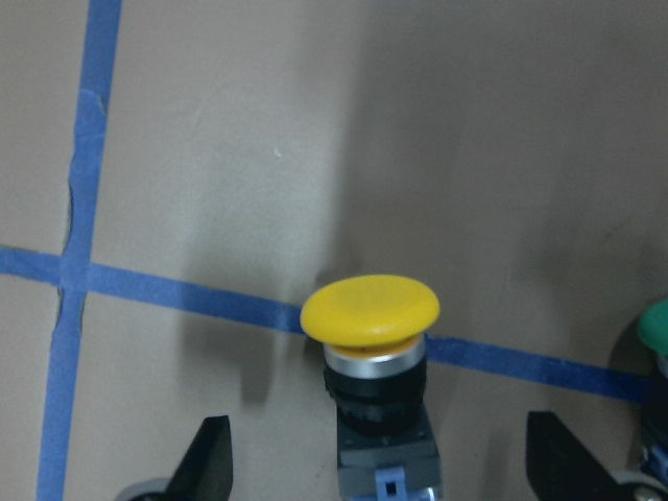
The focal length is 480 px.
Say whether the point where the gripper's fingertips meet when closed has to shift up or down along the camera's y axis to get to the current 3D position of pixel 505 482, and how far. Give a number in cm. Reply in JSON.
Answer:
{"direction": "down", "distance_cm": 2.6}

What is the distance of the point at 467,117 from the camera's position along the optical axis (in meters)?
0.153

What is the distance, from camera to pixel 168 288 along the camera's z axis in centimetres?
16.3

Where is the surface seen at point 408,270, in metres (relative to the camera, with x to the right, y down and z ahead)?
(0.024, 0.006, 0.162)

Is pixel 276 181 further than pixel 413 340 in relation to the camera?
Yes

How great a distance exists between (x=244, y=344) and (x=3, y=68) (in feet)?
0.380

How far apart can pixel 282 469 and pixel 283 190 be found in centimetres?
10.0

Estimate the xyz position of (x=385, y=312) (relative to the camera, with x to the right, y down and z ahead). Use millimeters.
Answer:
(13, 16, 127)

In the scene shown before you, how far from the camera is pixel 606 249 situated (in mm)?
160

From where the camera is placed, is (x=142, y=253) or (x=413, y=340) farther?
(x=142, y=253)

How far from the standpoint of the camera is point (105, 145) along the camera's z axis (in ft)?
0.506

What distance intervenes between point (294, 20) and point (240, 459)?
0.149 metres

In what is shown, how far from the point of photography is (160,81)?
15.1 centimetres

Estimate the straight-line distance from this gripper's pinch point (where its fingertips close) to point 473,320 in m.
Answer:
0.048

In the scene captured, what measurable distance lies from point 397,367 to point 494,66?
0.317 feet

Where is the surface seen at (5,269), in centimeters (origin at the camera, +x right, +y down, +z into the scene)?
(-11.1, 0.6, 16.1)

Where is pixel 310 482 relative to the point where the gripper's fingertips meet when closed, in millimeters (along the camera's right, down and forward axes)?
(-22, 26, 15)

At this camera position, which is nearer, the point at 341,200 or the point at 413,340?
the point at 413,340

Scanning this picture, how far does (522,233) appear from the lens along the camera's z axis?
0.522 feet

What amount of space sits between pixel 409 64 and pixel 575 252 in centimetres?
8.2

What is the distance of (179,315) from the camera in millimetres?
164

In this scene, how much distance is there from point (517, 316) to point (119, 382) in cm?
13.9

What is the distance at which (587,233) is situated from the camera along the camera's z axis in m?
0.159

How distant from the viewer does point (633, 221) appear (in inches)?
6.23

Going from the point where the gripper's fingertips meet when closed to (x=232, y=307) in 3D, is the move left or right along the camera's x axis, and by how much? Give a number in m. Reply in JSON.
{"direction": "left", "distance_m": 0.048}
